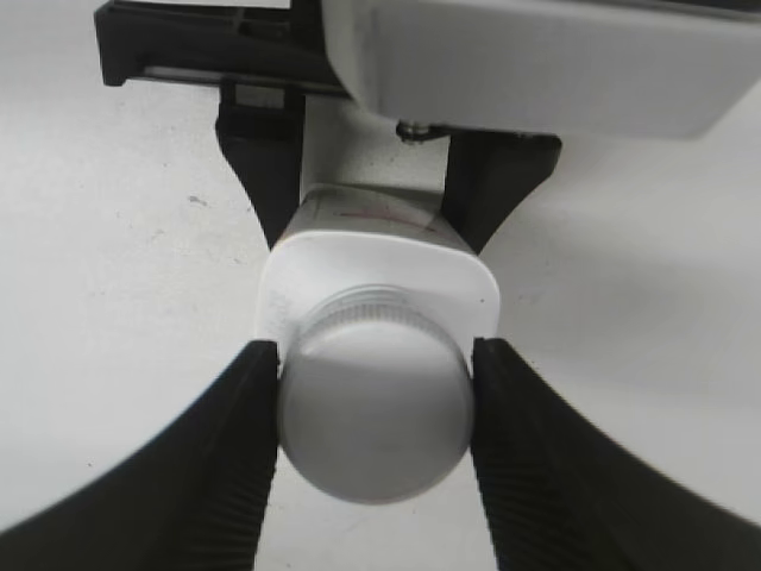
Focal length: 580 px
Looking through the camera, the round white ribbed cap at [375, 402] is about 110 millimetres away.
